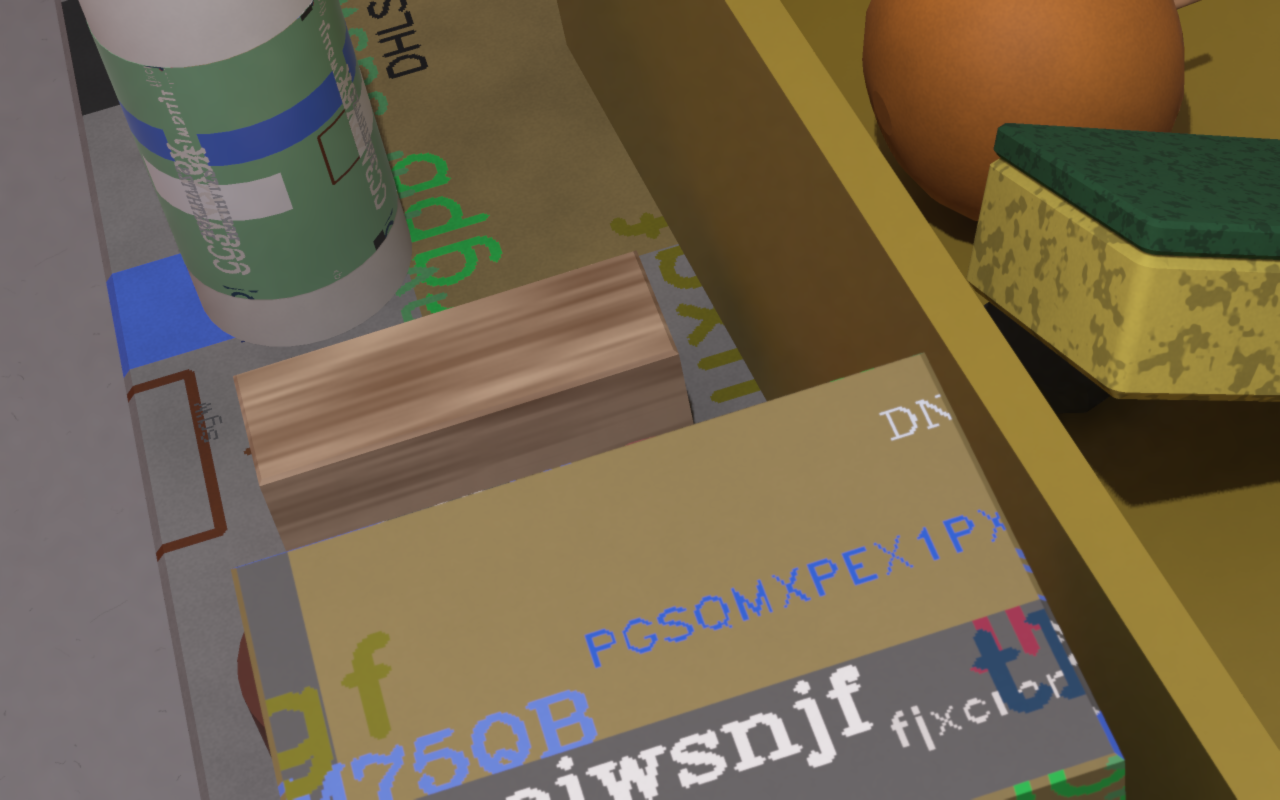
Looking at pixel (x=561, y=53) and the block at (x=462, y=400), the one further back is pixel (x=561, y=53).
From where the picture was taken, pixel (x=939, y=392) is about 319 mm away.
As far as I can tell, pixel (x=227, y=256) is 542 mm from the camera.
Of pixel (x=563, y=138) and pixel (x=1163, y=234), the camera is closer to pixel (x=1163, y=234).
